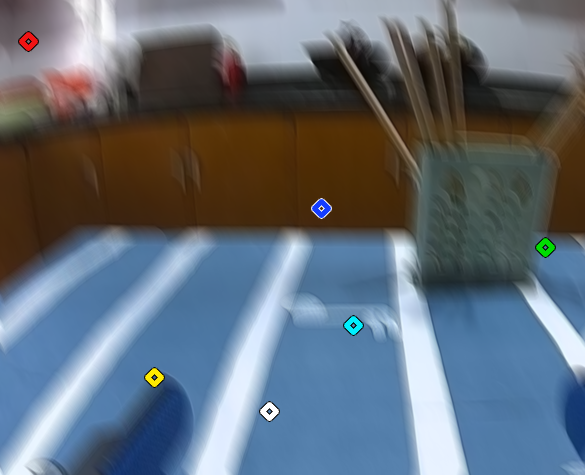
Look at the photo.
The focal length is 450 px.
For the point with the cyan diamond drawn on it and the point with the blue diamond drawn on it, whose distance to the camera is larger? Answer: the point with the blue diamond drawn on it
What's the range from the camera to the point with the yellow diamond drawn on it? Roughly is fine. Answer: roughly 0.32 metres
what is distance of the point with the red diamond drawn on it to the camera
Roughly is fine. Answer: roughly 2.04 metres
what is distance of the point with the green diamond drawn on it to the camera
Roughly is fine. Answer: roughly 0.52 metres
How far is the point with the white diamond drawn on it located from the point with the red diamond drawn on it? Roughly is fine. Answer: roughly 2.61 metres
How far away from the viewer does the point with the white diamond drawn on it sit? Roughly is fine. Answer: roughly 0.28 metres
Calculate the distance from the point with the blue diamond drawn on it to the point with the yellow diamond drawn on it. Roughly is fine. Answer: roughly 1.32 metres
